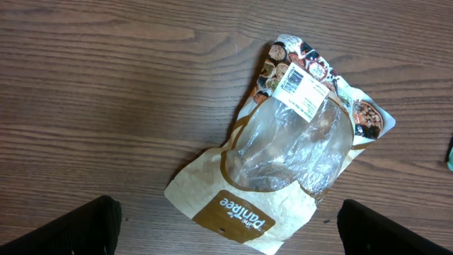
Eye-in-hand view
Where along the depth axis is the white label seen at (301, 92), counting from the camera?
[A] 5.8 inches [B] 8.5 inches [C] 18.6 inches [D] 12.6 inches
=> B
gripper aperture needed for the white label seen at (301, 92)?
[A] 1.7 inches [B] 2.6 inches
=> A
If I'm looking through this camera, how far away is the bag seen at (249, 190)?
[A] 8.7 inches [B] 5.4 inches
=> A
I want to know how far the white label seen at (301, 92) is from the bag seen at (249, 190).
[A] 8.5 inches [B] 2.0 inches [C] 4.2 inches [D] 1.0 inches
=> C
